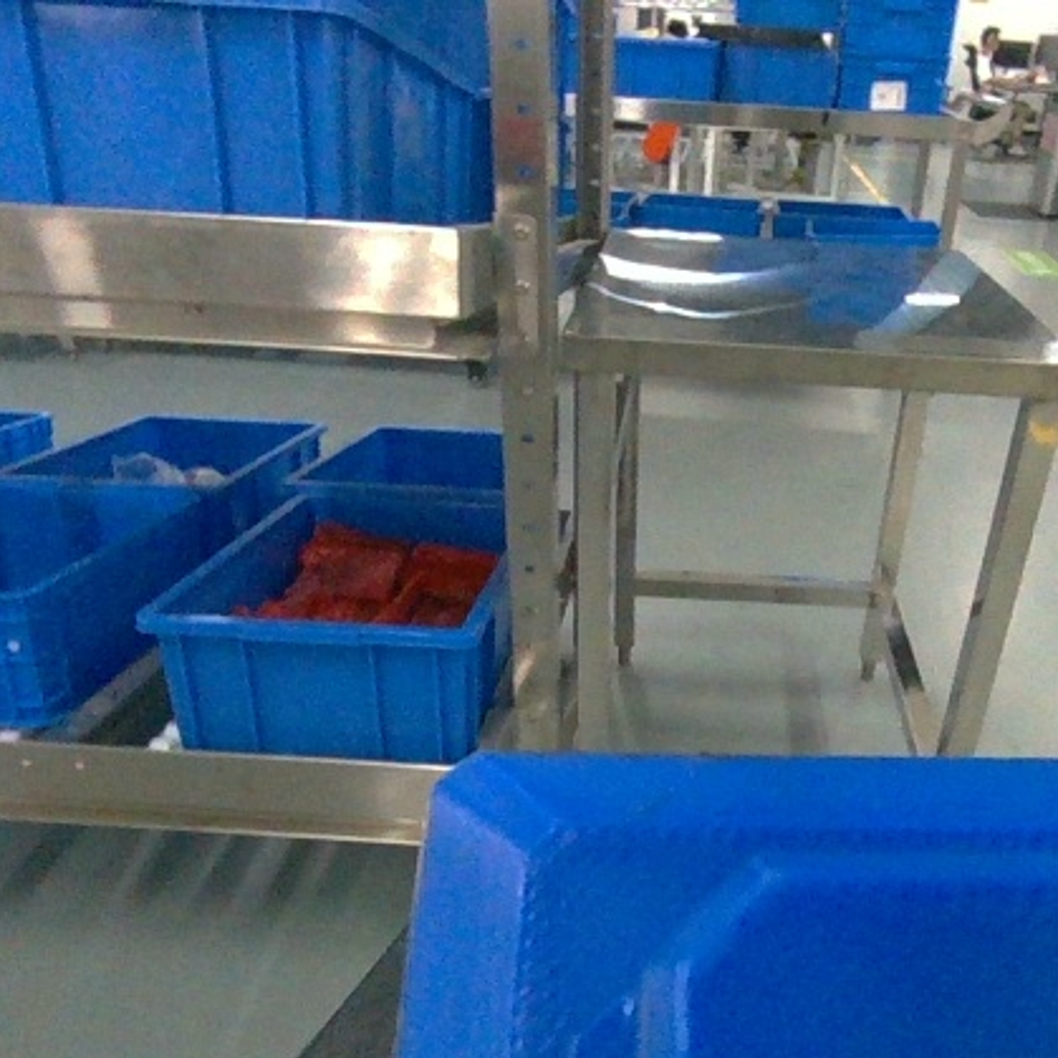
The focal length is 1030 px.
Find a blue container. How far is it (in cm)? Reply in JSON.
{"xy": [258, 683], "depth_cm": 107.1}
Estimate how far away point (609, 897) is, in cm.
7.4
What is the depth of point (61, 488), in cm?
143.6
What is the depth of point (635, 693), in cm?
187.1
